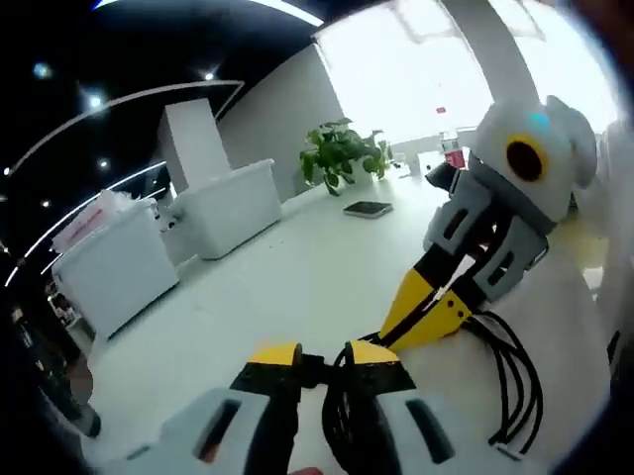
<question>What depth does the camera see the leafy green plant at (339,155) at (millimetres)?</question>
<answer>803 millimetres</answer>
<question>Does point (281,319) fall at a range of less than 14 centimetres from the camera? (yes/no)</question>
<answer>no</answer>
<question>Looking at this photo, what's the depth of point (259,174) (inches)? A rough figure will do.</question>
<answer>28 inches</answer>
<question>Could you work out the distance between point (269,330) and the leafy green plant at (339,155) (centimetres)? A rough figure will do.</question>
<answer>74 centimetres</answer>
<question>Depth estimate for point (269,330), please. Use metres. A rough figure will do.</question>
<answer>0.24 metres</answer>
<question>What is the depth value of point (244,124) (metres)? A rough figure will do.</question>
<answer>3.20 metres</answer>
